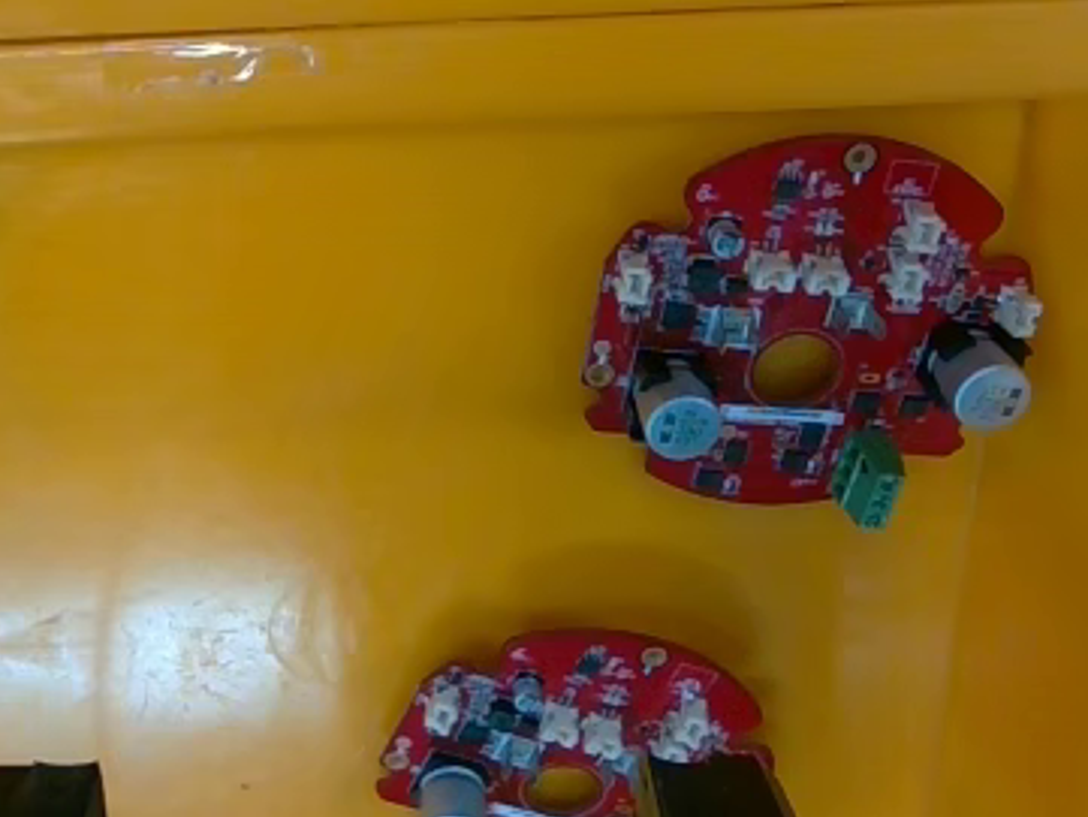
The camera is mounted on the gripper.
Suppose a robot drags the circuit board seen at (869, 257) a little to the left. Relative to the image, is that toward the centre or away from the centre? toward the centre
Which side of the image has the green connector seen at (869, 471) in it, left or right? right
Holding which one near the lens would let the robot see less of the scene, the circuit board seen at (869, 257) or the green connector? the circuit board
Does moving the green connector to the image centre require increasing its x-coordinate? no
